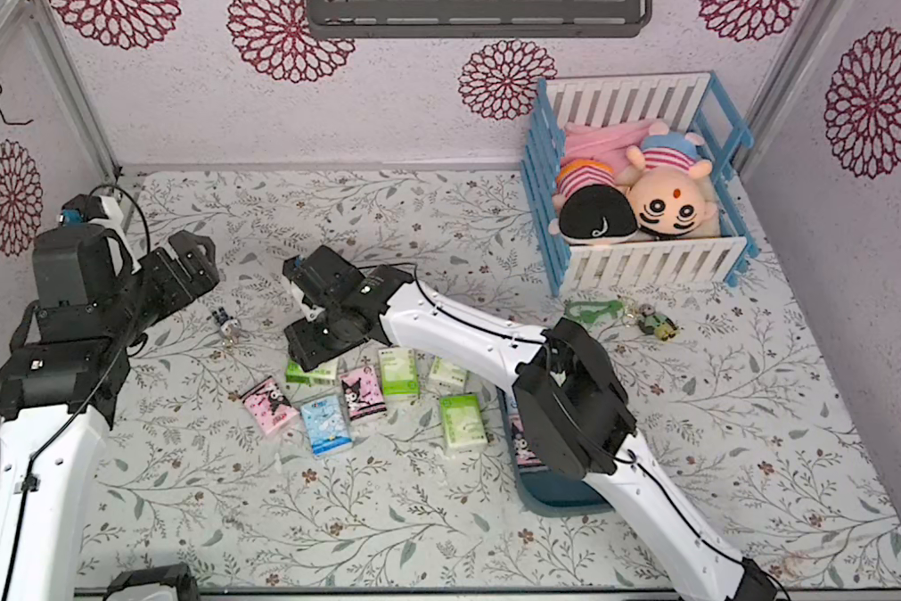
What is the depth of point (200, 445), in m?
0.904
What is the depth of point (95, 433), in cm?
49.3
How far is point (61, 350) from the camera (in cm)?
51.7
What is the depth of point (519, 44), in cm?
109.8
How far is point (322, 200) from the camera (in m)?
1.196
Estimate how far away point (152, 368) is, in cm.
98.1
